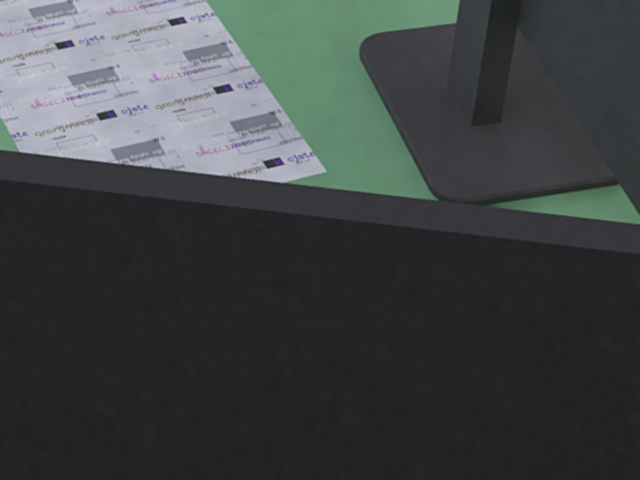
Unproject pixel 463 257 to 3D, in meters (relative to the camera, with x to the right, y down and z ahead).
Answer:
(0.063, 0.008, 0.796)

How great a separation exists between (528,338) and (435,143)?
588 millimetres

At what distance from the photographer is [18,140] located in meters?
1.383

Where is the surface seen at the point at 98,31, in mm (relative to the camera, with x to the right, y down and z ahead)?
(-183, -172, 1495)

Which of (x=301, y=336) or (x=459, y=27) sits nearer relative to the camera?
(x=301, y=336)

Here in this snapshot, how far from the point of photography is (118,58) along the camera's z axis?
1.469 m

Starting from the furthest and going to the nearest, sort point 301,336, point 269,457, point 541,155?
point 541,155, point 269,457, point 301,336

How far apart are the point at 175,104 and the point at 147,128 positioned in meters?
0.038

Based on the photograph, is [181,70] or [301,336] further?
[181,70]

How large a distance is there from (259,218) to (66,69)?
697 millimetres

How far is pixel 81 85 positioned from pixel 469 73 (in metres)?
0.308

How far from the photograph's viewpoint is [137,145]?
138.8 cm

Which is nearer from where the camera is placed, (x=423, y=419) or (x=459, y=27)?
(x=423, y=419)

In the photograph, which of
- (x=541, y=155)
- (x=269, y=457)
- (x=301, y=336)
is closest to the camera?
(x=301, y=336)

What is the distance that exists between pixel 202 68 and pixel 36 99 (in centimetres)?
13.8

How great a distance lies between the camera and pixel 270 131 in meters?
1.413

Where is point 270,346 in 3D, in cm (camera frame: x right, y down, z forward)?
(-2.3, 5.0, 84.4)

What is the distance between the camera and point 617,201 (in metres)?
1.380

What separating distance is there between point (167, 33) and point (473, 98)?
27.0cm

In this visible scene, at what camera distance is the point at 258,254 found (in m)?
0.806

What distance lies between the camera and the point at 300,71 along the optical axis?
1.474m

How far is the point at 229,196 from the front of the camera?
79.4 centimetres

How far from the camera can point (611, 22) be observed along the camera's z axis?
121.1cm
